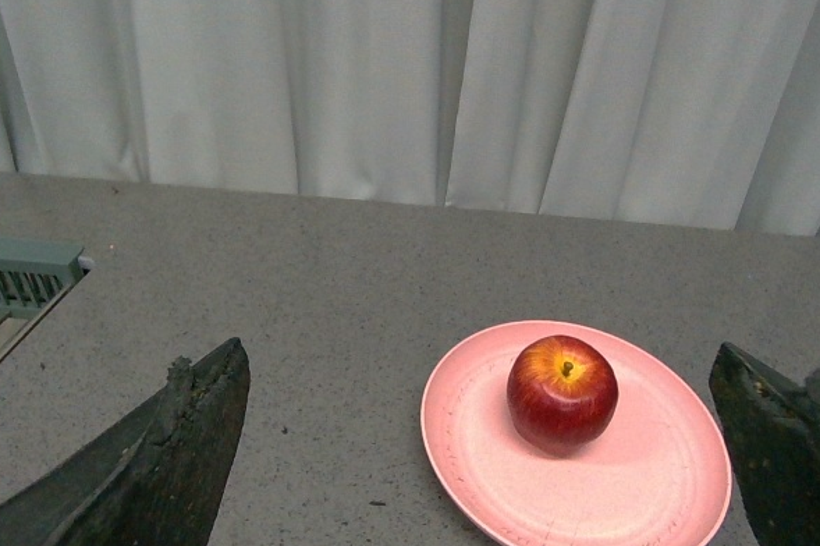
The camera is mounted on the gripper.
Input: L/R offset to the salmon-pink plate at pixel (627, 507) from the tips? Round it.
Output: 5 in to the right.
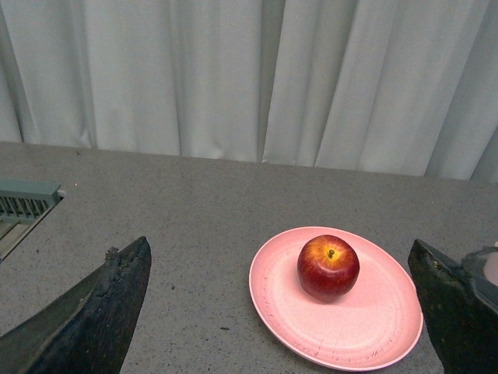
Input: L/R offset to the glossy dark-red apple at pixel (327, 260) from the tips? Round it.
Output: 4 in to the right.
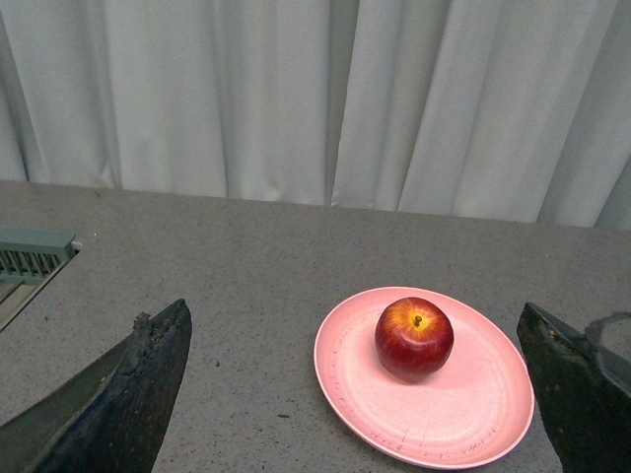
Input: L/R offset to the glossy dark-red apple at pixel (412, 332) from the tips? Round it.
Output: 3 in to the right.
